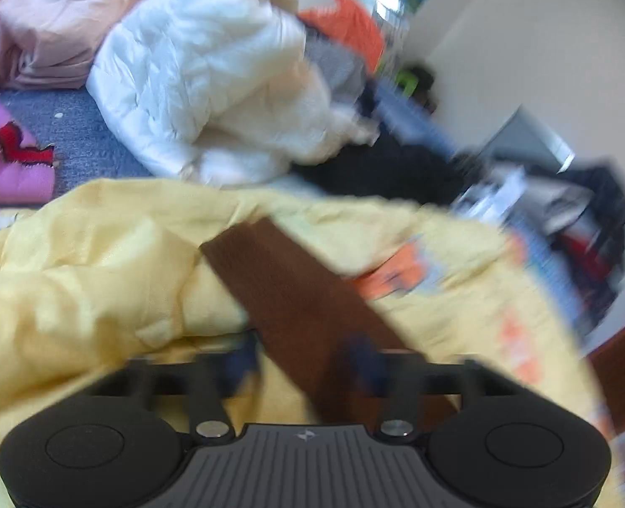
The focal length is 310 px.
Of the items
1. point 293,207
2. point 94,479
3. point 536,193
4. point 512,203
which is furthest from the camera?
point 536,193

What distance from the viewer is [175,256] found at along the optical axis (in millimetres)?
129

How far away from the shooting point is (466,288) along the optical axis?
0.911 feet

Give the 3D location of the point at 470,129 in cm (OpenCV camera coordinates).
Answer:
(124.6, -98.7, 210.4)

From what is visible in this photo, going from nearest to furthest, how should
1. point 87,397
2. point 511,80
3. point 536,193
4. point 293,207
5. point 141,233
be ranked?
1. point 87,397
2. point 141,233
3. point 293,207
4. point 536,193
5. point 511,80

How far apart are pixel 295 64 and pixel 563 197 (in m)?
1.695

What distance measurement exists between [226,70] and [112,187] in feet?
0.400

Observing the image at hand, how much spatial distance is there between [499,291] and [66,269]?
39.5 cm

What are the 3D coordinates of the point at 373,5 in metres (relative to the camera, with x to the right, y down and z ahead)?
(0.400, -1.591, 1.508)

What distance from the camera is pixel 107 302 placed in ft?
0.314

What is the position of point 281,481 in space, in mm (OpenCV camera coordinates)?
(-5, 41, 45)

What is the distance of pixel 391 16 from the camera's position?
1586mm

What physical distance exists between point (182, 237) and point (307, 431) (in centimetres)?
11.1

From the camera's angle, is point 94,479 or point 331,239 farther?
point 331,239

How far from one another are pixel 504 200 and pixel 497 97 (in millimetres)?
2029

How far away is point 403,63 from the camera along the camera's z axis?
2027 millimetres

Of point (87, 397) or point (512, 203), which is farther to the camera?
point (512, 203)

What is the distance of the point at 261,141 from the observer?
260 mm

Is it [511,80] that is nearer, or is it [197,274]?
[197,274]

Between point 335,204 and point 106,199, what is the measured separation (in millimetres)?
159

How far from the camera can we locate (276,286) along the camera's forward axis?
15.1cm

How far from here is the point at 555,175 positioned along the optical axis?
1354 mm

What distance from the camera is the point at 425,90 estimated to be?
2.137m
